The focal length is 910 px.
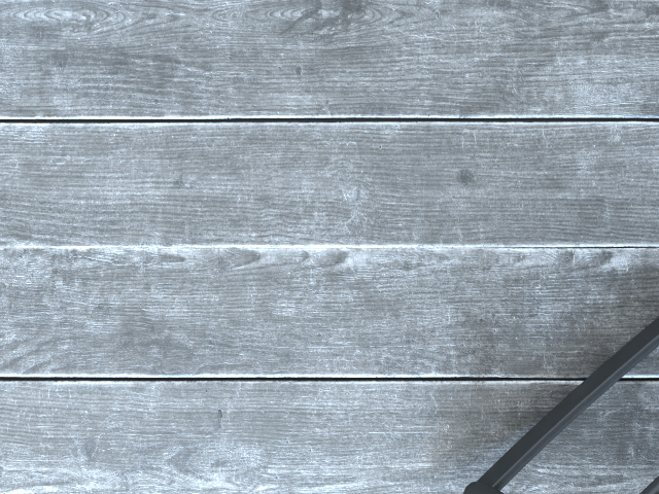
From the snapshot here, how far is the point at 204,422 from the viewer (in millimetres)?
1239

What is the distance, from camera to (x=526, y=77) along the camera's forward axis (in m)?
1.22

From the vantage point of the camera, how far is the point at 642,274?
1236 mm

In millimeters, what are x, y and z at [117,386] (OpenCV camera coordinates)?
(-279, 181, 1236)

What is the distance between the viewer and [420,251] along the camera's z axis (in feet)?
4.05

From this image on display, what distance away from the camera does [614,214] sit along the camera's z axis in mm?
1234

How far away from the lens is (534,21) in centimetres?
122

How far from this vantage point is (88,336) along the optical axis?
4.05 ft

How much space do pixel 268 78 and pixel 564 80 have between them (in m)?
0.41

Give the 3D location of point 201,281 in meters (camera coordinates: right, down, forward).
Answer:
(-0.17, 0.04, 1.23)

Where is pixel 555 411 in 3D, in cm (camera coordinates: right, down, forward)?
(29, 21, 123)

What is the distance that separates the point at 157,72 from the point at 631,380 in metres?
0.76

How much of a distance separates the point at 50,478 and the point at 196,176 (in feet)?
1.42

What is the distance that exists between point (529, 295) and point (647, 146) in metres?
0.26

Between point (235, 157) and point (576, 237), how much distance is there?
0.47 metres

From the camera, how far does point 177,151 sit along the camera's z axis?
123cm

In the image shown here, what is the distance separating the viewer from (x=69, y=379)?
1.25 meters

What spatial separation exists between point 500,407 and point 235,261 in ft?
1.31
